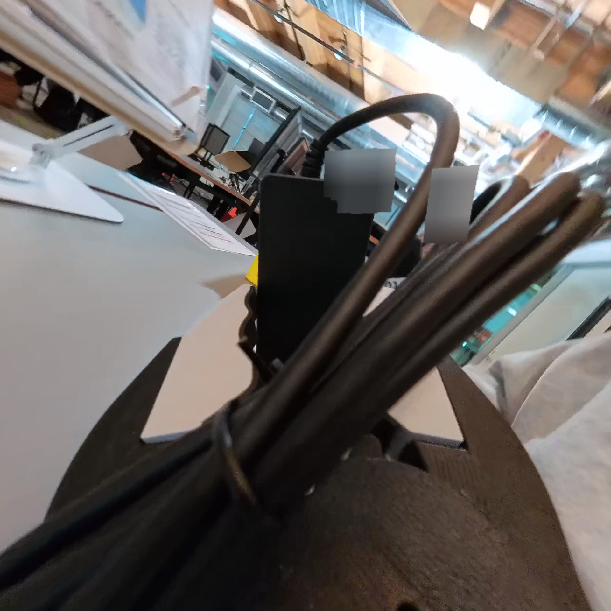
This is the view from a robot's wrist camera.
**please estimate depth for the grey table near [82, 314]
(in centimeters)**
18.4 cm

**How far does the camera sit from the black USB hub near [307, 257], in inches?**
4.3 in

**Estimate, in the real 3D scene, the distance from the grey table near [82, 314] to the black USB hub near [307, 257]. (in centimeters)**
17.9 cm

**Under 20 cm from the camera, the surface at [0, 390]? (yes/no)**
yes

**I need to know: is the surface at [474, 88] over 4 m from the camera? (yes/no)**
no

